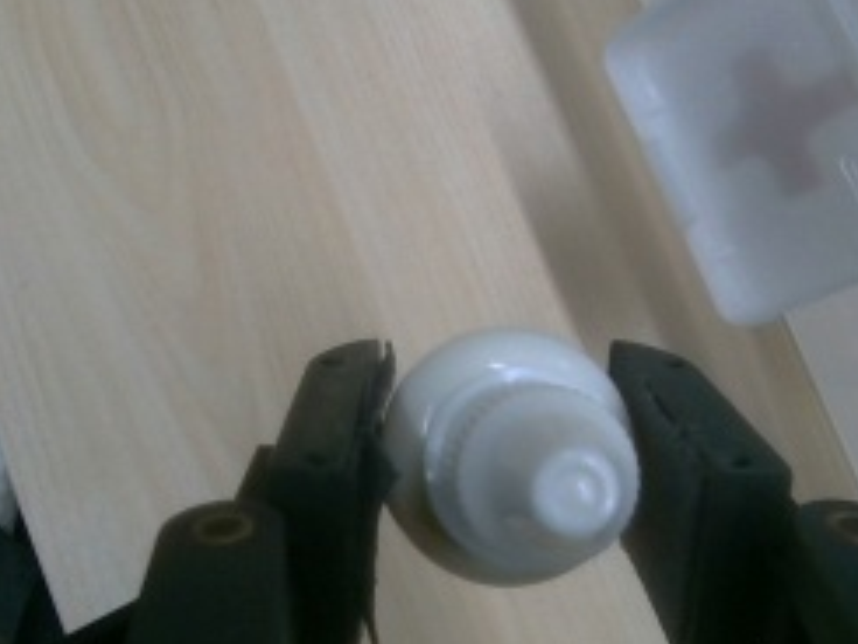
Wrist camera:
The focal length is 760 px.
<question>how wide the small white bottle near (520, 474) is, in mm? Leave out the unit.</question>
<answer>28</answer>
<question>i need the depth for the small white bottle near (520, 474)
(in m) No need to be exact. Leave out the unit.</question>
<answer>0.07</answer>
